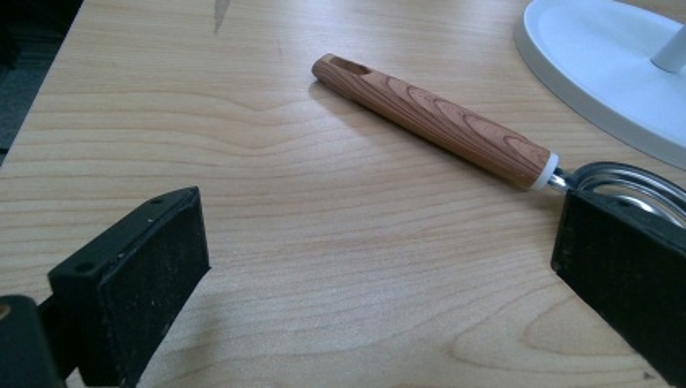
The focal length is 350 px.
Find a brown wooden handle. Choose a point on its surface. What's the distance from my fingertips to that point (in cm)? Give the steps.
Where the fingertips would meet: at (374, 200), depth ≈ 11.2 cm
Brown wooden handle: at (460, 131), depth ≈ 15.4 cm
Ahead = object depth − fingertip depth = 15.4 − 11.2 = 4.2 cm
Right of the fingertips ≈ 4.2 cm
Down from the fingertips ≈ -2.9 cm
Distance = √(ahead² + right² + down²) = √(4.2² + 4.2² + (-2.9)²) = 6.6 cm
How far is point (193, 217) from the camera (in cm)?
7.8
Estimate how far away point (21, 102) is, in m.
1.061
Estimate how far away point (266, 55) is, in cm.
19.1
